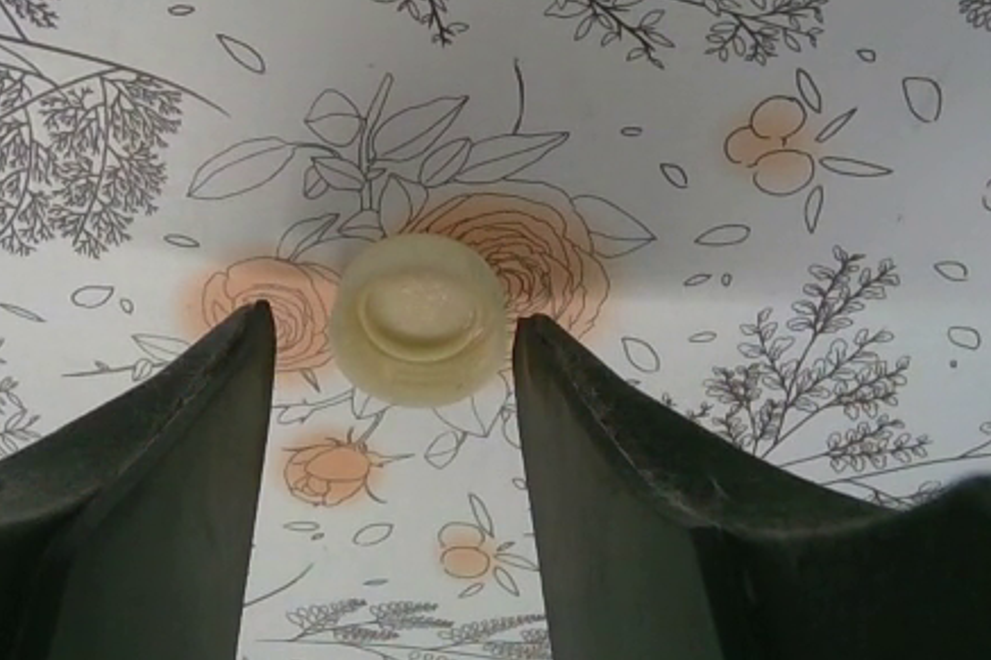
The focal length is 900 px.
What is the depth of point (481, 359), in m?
0.16
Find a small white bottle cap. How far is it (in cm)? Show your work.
Location: (420, 318)
Edge pixels: (417, 234), (417, 404)
Span in pixels = 404 − 234 = 170 px
True span ≈ 3.1 cm
Distance from the camera = focal length × true span ÷ span in pixels = 900 × 3.1 ÷ 170 = 16.4 cm
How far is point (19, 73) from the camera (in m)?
0.14
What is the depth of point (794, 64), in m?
0.14
